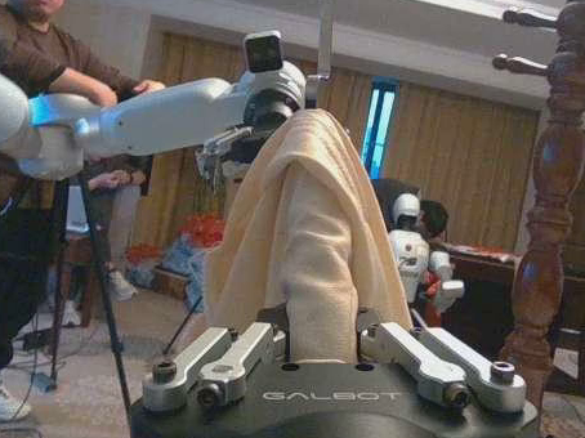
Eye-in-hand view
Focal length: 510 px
Operator: What's the camera's distance to the surface at (498, 1)?
Options: 3.48 m | 2.40 m
Robot: 3.48 m
Operator: From this vantage point, how far off is the surface at (126, 19)?
Options: 4.15 m | 11.50 m | 6.91 m
Robot: 4.15 m
Operator: What distance separates the surface at (397, 232) from the camera?
Options: 6.02 m | 2.82 m
Robot: 2.82 m
Operator: Which is further into the scene, the surface at (418, 211) or the surface at (485, 77)?
Options: the surface at (485, 77) | the surface at (418, 211)
Robot: the surface at (485, 77)
Operator: Camera-wise, the surface at (178, 40) or the surface at (443, 293), which is closer?
Options: the surface at (443, 293) | the surface at (178, 40)
Robot: the surface at (443, 293)
Operator: Based on this photo, what's the distance between the surface at (498, 1) and the surface at (443, 293)?
Options: 2.19 m | 3.38 m
Robot: 2.19 m
Operator: Straight-line distance, the surface at (126, 19) to the surface at (178, 40)?
Options: 0.14 m | 0.07 m | 0.29 m | 0.61 m
Robot: 0.61 m
